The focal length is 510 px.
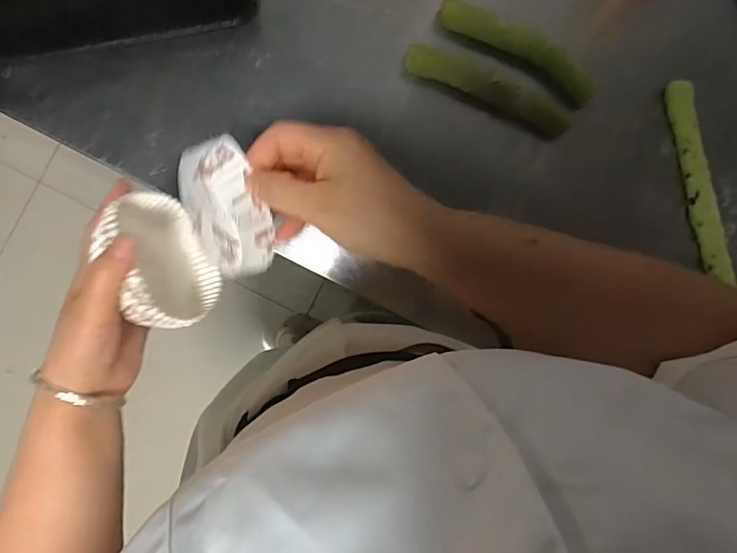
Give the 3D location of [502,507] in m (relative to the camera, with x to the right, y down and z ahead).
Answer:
(0.046, 0.081, 0.181)

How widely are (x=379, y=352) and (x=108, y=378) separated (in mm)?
201

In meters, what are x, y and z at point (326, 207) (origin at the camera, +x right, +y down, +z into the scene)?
(-0.025, -0.040, 0.290)

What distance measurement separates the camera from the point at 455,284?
1.067ft

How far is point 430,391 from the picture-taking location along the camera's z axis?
9.26 inches

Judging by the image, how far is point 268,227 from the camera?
0.336 metres

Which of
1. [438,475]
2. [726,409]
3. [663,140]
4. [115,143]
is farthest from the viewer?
[663,140]

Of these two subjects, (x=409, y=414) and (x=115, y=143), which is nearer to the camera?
(x=409, y=414)

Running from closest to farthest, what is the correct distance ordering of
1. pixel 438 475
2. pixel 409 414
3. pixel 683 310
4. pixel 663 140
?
1. pixel 438 475
2. pixel 409 414
3. pixel 683 310
4. pixel 663 140

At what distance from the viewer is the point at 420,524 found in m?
0.188

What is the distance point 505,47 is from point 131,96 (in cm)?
42.8

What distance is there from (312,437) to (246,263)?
0.148 metres

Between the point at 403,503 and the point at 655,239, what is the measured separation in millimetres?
571

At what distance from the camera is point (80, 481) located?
33.5cm

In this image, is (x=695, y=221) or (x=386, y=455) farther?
(x=695, y=221)

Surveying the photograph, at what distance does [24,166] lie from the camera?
1.380 m

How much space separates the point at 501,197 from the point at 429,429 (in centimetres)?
43.4

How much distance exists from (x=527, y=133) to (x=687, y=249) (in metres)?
0.247

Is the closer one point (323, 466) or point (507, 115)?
point (323, 466)

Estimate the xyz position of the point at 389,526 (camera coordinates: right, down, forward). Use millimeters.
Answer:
(7, 93, 191)

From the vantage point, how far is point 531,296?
32.3cm

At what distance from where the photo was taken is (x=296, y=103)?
0.555 metres

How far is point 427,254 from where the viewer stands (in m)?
0.298
